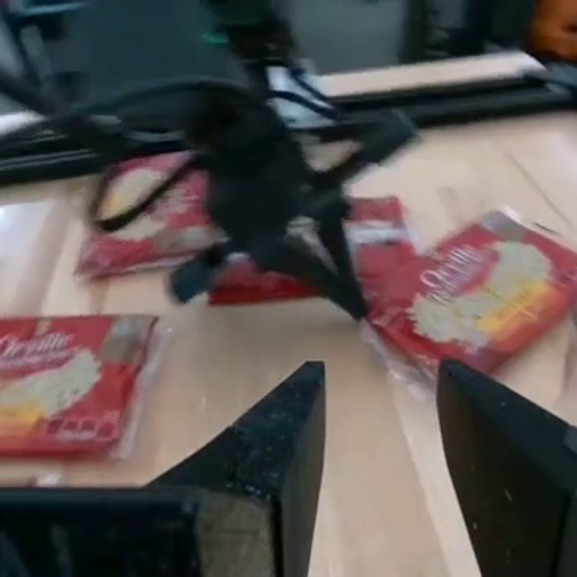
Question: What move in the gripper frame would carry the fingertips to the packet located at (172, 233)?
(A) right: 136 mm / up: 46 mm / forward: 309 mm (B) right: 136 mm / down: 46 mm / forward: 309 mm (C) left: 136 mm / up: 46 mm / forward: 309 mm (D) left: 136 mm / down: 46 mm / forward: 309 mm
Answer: (D)

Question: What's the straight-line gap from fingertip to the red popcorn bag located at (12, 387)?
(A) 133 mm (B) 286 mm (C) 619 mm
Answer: (B)

